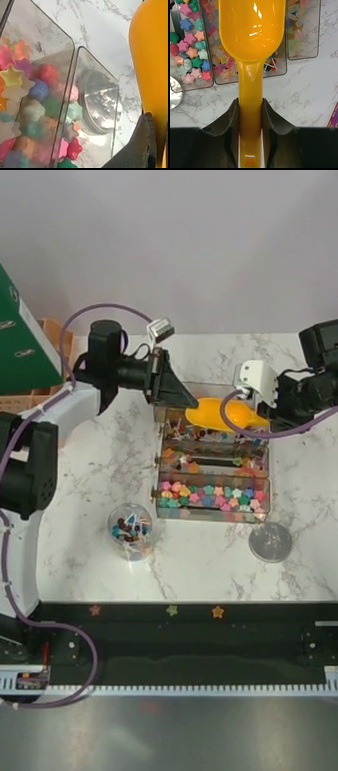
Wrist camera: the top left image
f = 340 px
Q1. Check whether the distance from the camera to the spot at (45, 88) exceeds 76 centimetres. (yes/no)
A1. no

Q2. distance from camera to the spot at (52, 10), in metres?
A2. 0.44 metres

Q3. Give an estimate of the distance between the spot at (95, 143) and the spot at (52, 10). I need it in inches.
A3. 7 inches

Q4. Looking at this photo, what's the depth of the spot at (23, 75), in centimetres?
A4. 35 centimetres

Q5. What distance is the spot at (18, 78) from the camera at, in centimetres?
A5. 34 centimetres

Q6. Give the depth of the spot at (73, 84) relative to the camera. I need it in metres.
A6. 0.41 metres

